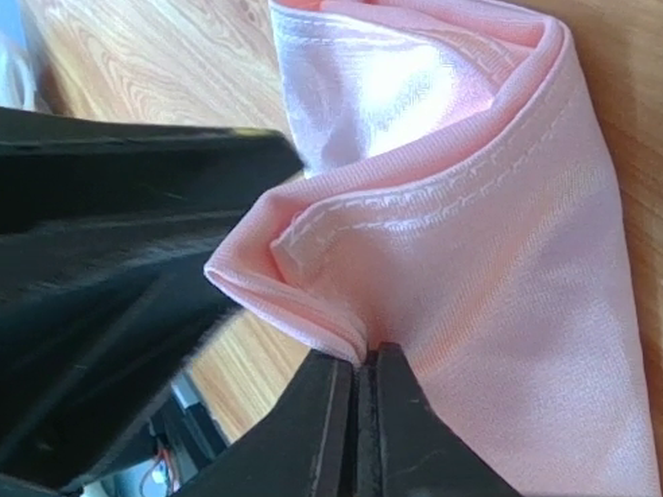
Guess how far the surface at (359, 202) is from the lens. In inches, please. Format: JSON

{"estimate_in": 5.2}

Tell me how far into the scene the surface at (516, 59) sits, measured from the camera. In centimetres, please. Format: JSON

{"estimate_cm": 15.6}

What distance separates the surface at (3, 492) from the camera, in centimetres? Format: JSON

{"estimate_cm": 16.6}

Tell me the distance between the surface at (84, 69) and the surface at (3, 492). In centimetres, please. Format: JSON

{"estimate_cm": 39.1}

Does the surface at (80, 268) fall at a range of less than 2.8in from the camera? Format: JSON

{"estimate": false}

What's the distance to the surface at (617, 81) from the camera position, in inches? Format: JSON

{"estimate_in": 5.8}

